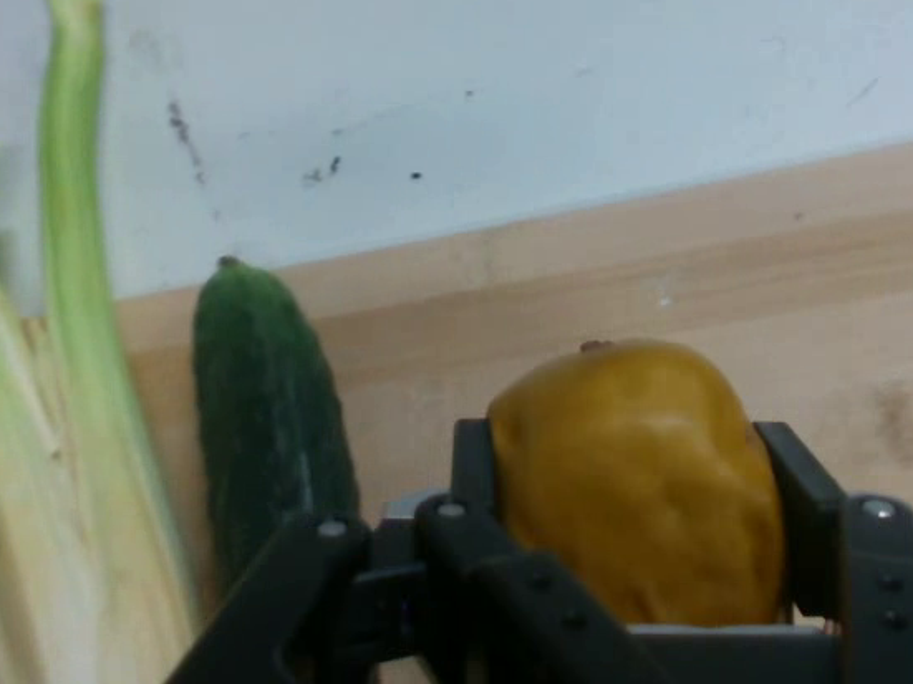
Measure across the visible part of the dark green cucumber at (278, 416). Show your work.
True size ≈ 4.0 cm
Endpoints: (197, 428), (341, 408)
Apparent size = √((341 - 197)² + (428 - 408)²) = 145 px
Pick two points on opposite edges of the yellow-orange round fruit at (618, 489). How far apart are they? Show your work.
True size ≈ 4.1 cm
Endpoints: (502, 501), (773, 474)
Apparent size = √((773 - 502)² + (501 - 474)²) = 272 px
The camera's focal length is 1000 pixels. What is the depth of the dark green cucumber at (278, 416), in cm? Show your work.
Distance = focal length · true size / apparent size = 1000 · 4.0 / 145 = 27.6 cm
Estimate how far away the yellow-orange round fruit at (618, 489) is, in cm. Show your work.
Distance = focal length · true size / apparent size = 1000 · 4.1 / 272 = 15.1 cm
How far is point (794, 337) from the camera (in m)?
0.273
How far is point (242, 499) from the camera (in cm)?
26.0
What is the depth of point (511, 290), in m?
0.297
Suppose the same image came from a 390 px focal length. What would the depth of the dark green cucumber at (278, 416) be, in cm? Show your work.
Distance = focal length · true size / apparent size = 390 · 4.0 / 145 = 10.8 cm
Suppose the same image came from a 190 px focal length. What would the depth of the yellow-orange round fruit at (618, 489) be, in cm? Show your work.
Distance = focal length · true size / apparent size = 190 · 4.1 / 272 = 2.9 cm
